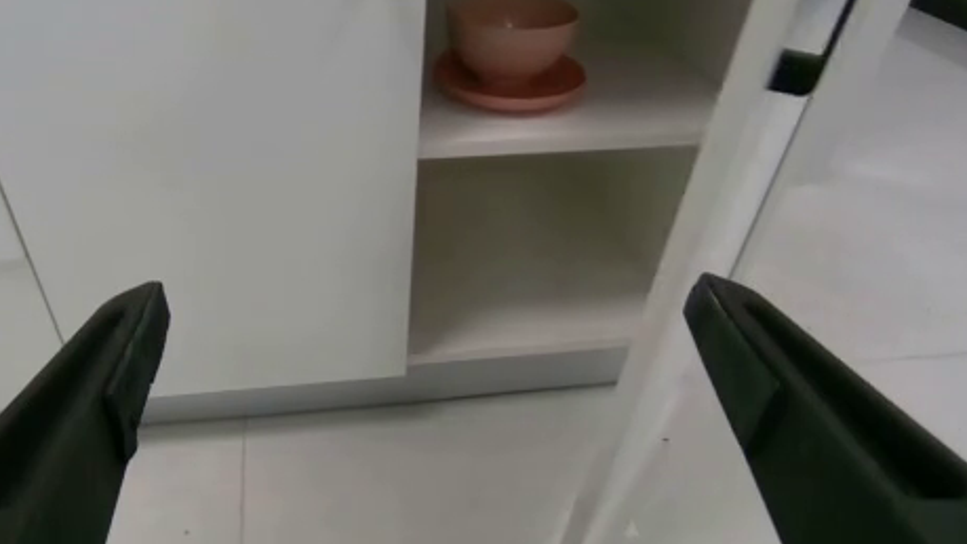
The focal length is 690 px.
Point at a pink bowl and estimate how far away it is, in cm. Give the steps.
Pixel: (523, 36)
Endpoints: (451, 39), (571, 39)
Apparent size = 571 − 451 = 120 px
Real size ≈ 12.9 cm
Depth = focal length × real size / apparent size = 690 × 12.9 / 120 = 74.2 cm
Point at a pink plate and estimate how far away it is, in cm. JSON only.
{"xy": [557, 85], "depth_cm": 75.7}
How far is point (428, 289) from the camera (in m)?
0.965
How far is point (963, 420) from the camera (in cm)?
102.2
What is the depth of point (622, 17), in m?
0.943
